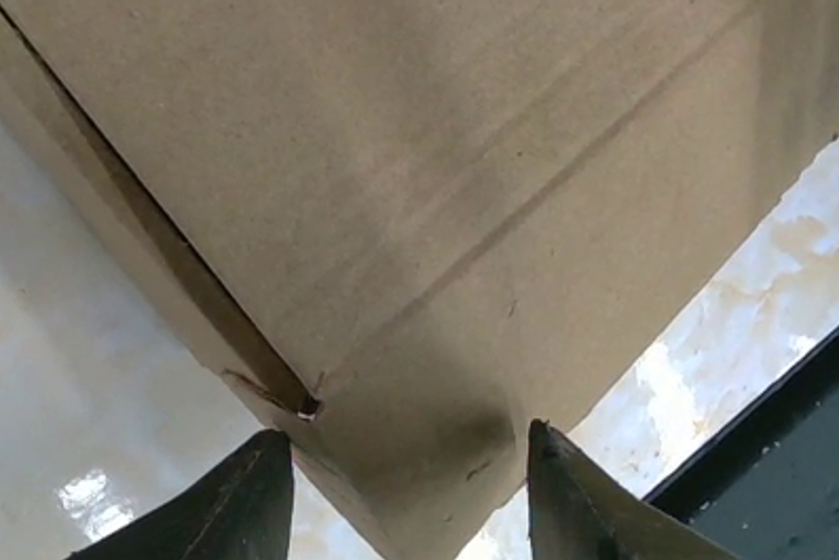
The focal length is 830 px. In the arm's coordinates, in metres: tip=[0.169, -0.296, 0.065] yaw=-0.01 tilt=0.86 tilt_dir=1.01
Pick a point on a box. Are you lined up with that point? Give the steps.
Box: pixel (417, 113)
Going straight down, the gripper lands at: (407, 447)
Offset right in the image ≈ -0.005 m
Offset up in the image ≈ 0.057 m
Image right, in the arm's axes = (cos(yaw), sin(yaw)) = (cos(-0.01), sin(-0.01)) = (1.000, -0.010)
Image up, in the arm's axes = (-sin(yaw), cos(yaw)) = (0.010, 1.000)
Move = offset right × image right + offset up × image up = -0.005 × (1.000, -0.010) + 0.057 × (0.010, 1.000) = (-0.004, 0.057) m
Goal = tip + move = (0.169, -0.296) + (-0.004, 0.057) = (0.165, -0.239) m
Length of the move = √((-0.004)² + 0.057²) = 0.057 m
Lined up (within 0.02 m)? 0.057 ≥ 0.02, so no
